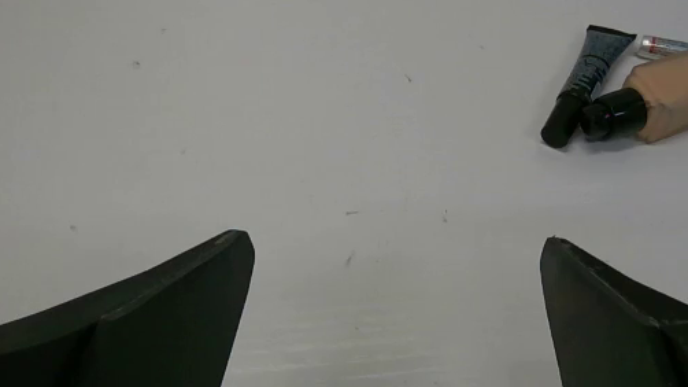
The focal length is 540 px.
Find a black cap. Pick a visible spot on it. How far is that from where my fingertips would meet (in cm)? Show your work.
Where the fingertips would meet: at (391, 247), depth ~ 14.9 cm
Black cap: at (620, 113), depth ~ 27.1 cm
Ahead = object depth - fingertip depth = 27.1 - 14.9 = 12.2 cm
Right of the fingertips ~ 11.0 cm
Down from the fingertips ~ -5.4 cm
Straight-line distance = sqrt(ahead**2 + right**2 + down**2) = sqrt(12.2**2 + 11.0**2 + (-5.4)**2) = 17.3 cm
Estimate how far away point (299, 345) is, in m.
0.229
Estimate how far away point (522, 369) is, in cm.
22.1
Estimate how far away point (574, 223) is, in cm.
26.0
